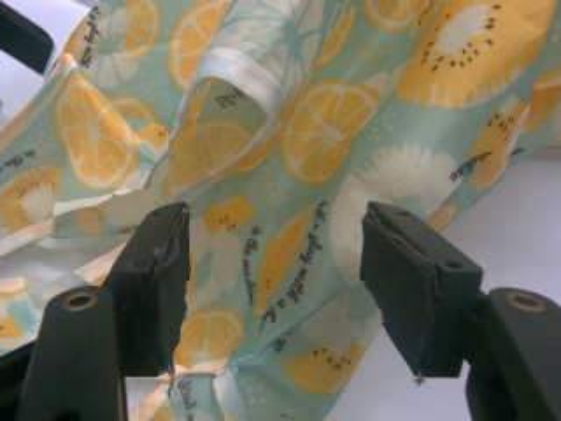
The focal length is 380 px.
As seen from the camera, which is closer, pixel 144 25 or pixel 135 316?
pixel 135 316

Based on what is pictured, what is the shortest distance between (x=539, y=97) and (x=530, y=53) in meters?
0.027

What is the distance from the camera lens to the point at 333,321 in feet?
0.414

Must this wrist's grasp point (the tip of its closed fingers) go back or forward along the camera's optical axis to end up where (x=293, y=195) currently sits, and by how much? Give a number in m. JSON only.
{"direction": "forward", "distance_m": 0.057}

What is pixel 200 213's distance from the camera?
17.0 cm

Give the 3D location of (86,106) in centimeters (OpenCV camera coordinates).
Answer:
(-8.8, -4.7, 16.4)

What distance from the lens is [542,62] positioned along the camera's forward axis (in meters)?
0.129

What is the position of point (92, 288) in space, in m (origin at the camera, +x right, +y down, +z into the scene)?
(-0.035, 0.014, 0.067)

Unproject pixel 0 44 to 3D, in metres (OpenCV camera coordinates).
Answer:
(-0.161, -0.096, 0.204)

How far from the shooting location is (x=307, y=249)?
13.0cm

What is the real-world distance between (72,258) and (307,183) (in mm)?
139

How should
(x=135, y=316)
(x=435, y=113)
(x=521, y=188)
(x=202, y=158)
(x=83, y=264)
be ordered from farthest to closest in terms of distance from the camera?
(x=521, y=188) → (x=83, y=264) → (x=202, y=158) → (x=435, y=113) → (x=135, y=316)

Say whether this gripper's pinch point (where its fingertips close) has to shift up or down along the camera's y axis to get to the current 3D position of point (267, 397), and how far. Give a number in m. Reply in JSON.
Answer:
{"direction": "down", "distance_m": 0.054}

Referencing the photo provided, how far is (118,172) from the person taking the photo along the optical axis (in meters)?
0.170

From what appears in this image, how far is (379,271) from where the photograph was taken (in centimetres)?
9.1

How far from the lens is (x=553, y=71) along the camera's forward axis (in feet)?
0.430

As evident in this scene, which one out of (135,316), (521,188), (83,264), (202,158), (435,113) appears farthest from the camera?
(521,188)

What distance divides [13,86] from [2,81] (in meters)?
0.013

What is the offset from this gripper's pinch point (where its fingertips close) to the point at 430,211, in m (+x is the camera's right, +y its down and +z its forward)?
(0.047, -0.006, 0.008)

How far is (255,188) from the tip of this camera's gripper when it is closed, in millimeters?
61

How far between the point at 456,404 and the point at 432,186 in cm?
11.3

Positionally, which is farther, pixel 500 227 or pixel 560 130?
pixel 500 227

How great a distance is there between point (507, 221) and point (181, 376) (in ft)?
0.626

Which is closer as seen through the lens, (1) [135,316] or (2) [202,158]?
(1) [135,316]

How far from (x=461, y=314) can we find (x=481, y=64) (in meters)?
0.079

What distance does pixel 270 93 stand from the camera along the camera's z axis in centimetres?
8.6

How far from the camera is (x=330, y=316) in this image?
0.414 feet
